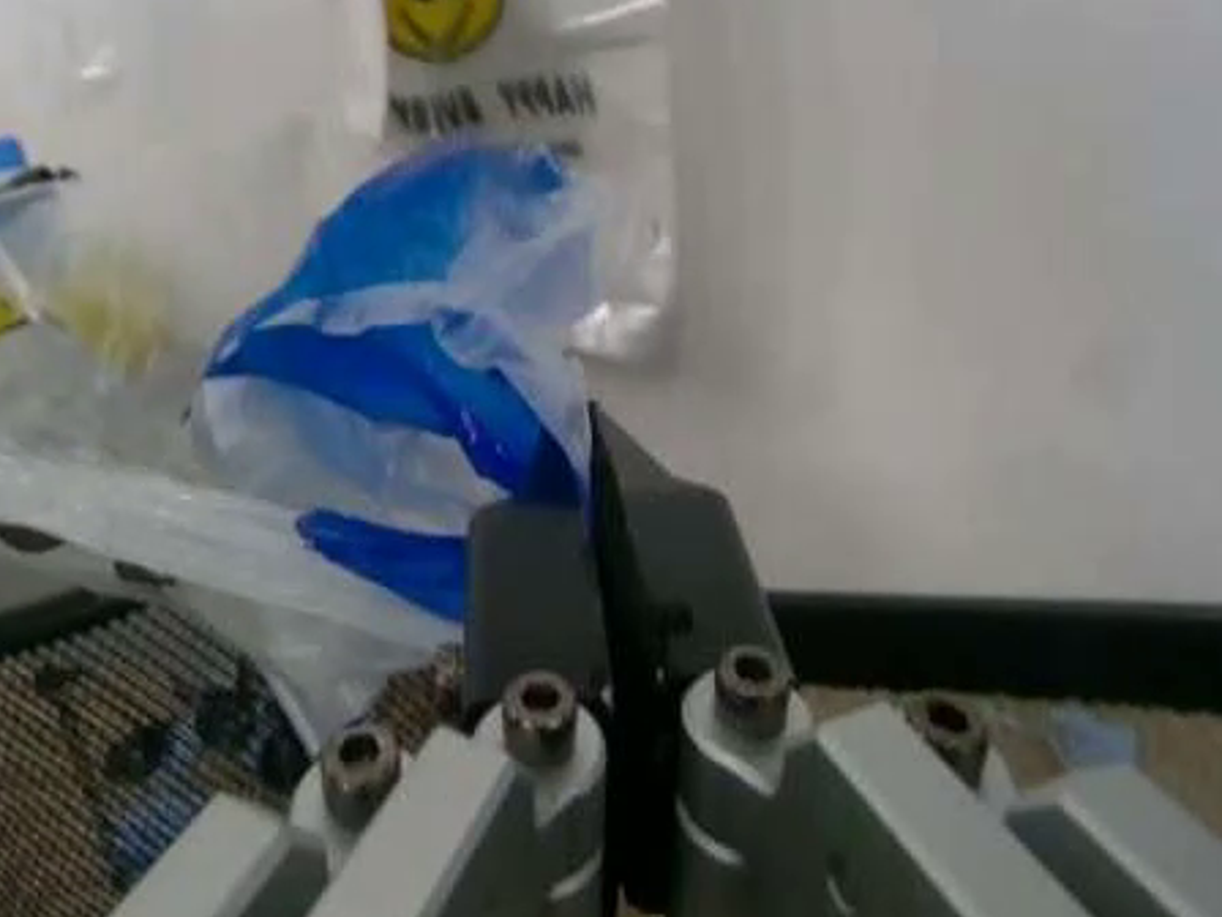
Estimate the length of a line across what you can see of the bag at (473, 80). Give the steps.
Actual size ≈ 18.7 cm
Edges: (341, 86), (662, 73)
Size in pixels = √((662 - 341)² + (86 - 73)²) = 321 px
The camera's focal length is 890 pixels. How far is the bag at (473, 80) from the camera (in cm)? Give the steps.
Distance from the camera = focal length · actual size / size in pixels = 890 · 18.7 / 321 = 51.8 cm
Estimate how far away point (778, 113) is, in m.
0.478
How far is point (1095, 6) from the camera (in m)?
0.408
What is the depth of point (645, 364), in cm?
54.4
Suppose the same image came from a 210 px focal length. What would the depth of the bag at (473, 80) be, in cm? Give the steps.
Distance from the camera = focal length · actual size / size in pixels = 210 · 18.7 / 321 = 12.2 cm
